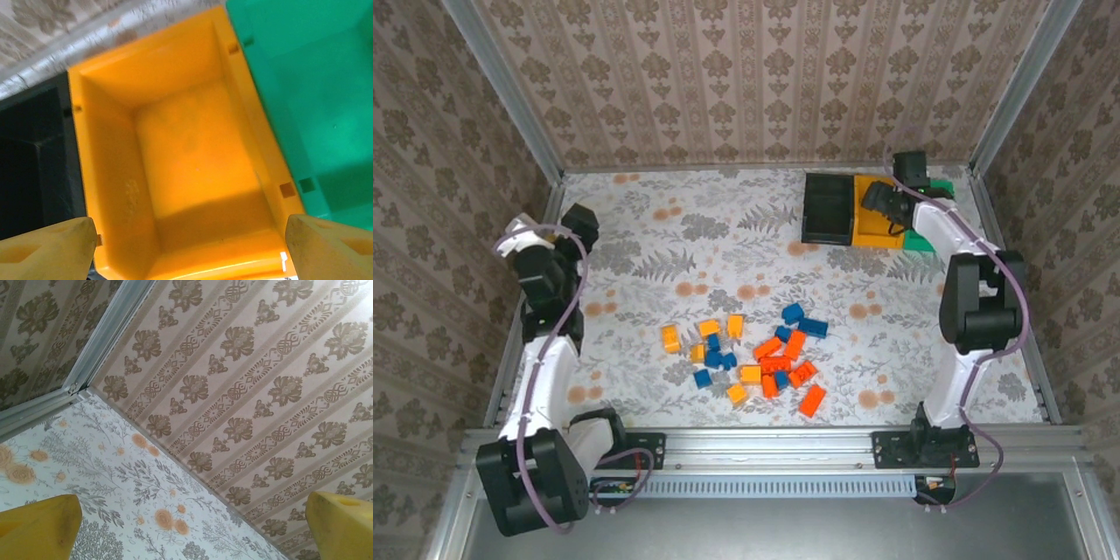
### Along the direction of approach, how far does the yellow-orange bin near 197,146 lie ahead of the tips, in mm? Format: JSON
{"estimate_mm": 119}

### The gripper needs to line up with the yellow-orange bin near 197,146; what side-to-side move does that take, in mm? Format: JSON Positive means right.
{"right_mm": 9}

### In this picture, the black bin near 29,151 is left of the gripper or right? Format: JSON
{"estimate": "left"}

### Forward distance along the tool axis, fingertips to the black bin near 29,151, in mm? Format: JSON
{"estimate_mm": 147}

